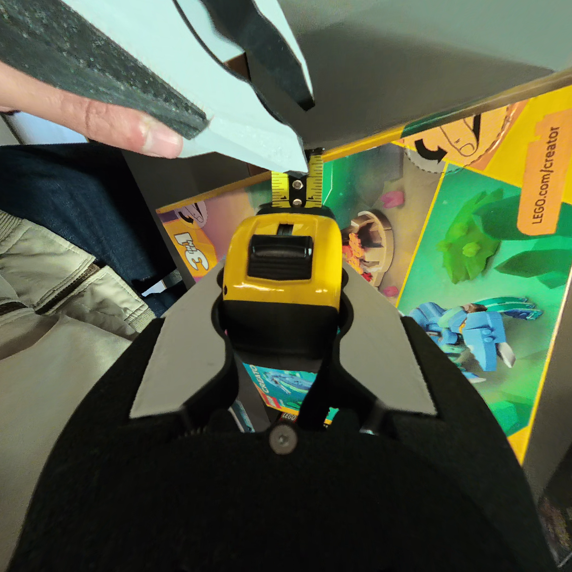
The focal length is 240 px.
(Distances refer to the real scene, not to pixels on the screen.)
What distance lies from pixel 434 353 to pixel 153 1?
128 mm

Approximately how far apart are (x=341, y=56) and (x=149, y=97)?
0.138m

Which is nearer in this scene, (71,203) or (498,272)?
(498,272)

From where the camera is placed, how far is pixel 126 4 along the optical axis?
2.37 inches

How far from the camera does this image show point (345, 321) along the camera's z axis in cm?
10.1

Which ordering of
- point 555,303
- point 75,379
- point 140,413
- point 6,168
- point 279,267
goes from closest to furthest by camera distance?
point 140,413 < point 279,267 < point 555,303 < point 75,379 < point 6,168

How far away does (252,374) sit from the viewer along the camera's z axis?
298mm

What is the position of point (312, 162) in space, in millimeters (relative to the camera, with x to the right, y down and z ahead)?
(14, -66, 128)

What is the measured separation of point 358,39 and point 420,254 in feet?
0.425

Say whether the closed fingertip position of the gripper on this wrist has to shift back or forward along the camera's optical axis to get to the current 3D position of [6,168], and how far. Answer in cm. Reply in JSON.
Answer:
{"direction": "forward", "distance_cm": 14.6}

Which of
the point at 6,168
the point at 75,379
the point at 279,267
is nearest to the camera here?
the point at 279,267

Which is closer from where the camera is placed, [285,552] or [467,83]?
[285,552]

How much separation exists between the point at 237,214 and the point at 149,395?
13.2cm

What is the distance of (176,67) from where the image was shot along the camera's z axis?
0.070 m

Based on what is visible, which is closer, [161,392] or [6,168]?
[161,392]

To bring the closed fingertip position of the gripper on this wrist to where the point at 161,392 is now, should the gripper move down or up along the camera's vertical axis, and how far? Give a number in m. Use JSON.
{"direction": "down", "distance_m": 0.044}

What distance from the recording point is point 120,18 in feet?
0.195

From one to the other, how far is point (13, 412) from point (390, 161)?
368 millimetres

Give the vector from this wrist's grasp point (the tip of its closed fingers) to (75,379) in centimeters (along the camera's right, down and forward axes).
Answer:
(-23.8, 12.1, 11.9)

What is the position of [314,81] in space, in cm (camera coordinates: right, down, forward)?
(1.9, -13.5, 15.8)

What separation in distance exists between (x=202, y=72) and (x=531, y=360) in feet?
0.709

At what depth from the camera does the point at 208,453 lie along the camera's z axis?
49 mm

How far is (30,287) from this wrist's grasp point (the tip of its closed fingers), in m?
0.358

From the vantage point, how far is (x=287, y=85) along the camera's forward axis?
0.403 feet

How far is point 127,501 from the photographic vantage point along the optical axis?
4.3 centimetres

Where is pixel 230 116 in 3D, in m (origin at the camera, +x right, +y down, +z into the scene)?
(-0.019, -0.060, 0.084)

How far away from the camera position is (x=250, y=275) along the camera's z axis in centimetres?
9.4
